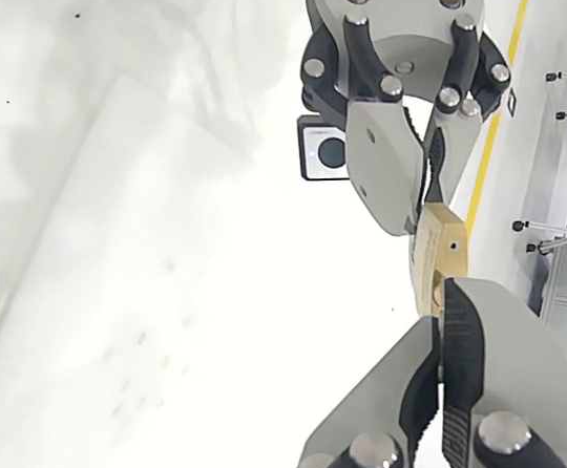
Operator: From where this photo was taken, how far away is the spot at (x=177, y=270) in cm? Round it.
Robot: The depth is 36 cm.
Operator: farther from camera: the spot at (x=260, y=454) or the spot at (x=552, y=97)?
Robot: The spot at (x=552, y=97) is more distant.
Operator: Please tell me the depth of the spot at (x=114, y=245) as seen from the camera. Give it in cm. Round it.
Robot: Looks like 33 cm.
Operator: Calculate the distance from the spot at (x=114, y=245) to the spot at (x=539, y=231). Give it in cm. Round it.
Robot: My estimate is 291 cm.
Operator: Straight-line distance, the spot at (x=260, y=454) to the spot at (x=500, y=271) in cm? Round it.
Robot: ~230 cm
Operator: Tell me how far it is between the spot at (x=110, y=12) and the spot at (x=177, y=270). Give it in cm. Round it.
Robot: Just about 16 cm.
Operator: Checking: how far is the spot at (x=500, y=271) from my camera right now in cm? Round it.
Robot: About 242 cm from the camera.
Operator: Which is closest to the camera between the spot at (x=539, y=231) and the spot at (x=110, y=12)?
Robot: The spot at (x=110, y=12) is in front.
